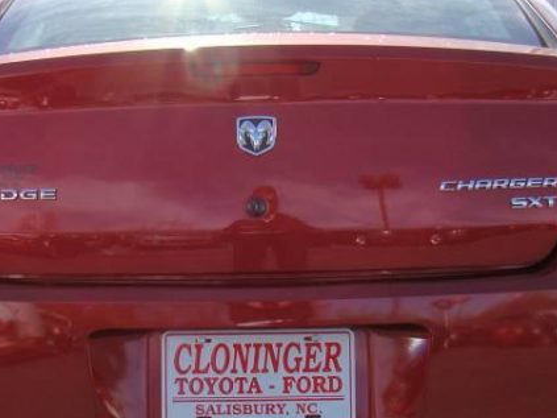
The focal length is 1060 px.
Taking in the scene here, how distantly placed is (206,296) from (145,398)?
222 millimetres

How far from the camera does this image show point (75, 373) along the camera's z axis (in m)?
1.98

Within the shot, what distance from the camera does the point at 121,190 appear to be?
2034mm

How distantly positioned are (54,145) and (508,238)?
2.95 ft

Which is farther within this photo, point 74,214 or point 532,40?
point 532,40

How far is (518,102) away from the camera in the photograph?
2.09 metres

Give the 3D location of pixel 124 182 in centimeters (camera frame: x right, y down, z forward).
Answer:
(-30, -5, 203)

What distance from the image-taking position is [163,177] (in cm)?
203

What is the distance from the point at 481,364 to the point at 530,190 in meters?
0.36

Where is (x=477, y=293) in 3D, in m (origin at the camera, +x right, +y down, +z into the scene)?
(0.37, 0.16, 2.00)

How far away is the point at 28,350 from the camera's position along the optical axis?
1992 mm

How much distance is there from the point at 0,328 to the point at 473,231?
925 millimetres

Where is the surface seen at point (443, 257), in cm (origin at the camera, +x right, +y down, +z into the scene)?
(31, 9, 203)

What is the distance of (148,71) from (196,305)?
467mm

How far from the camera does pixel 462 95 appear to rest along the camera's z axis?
6.80 feet

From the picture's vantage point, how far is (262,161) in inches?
79.6

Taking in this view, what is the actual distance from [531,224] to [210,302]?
0.64 m

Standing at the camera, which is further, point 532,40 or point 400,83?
point 532,40

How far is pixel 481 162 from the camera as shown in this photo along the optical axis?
2053 millimetres

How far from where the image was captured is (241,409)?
1.96 metres

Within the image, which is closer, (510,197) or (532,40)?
(510,197)
